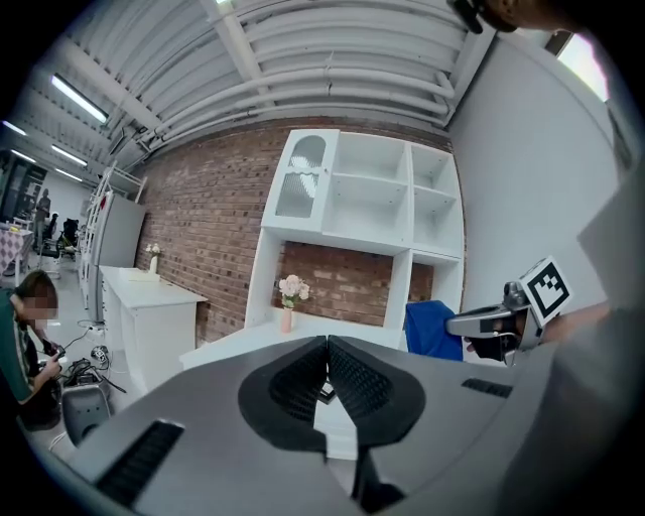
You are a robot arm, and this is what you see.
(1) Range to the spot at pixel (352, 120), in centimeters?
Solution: 111.4
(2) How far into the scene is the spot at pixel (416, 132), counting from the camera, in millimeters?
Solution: 1043
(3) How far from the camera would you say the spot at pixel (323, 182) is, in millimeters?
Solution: 691
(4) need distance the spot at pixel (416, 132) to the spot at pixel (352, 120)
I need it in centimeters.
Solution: 61.1
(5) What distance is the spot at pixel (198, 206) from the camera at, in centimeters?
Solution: 114.5
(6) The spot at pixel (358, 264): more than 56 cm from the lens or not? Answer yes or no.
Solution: yes
